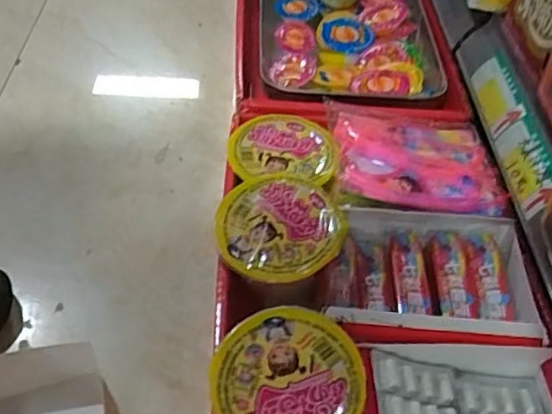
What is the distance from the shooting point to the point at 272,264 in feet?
1.365

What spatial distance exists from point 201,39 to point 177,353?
1.708 feet

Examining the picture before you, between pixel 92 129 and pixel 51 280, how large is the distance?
0.214 metres

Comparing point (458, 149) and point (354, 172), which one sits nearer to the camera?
point (354, 172)

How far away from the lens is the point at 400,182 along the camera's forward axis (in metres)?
0.495

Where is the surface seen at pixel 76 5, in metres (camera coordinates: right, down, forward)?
(-0.295, -0.297, 0.863)

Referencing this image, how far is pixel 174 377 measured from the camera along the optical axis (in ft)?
1.562

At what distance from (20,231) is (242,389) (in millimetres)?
321

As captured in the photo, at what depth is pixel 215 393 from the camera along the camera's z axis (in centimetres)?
35.9

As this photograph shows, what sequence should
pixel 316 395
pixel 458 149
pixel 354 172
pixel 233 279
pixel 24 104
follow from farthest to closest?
pixel 24 104
pixel 458 149
pixel 354 172
pixel 233 279
pixel 316 395

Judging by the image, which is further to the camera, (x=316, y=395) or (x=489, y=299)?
(x=489, y=299)

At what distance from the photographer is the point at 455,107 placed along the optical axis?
0.576m

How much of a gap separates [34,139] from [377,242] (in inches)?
15.88

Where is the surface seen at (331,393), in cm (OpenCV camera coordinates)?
(3.3, 11.2, 35.5)

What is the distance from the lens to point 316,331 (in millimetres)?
377

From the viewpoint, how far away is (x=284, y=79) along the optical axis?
0.645 metres

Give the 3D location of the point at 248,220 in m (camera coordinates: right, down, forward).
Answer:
(-0.020, 0.010, 0.436)

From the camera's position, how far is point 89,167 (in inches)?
24.78

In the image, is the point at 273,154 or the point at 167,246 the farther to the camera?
the point at 167,246

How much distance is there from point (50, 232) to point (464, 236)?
380mm

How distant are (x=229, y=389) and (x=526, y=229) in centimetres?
23.5

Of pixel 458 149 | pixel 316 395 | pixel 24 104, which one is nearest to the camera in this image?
pixel 316 395

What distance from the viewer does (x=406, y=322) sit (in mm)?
386
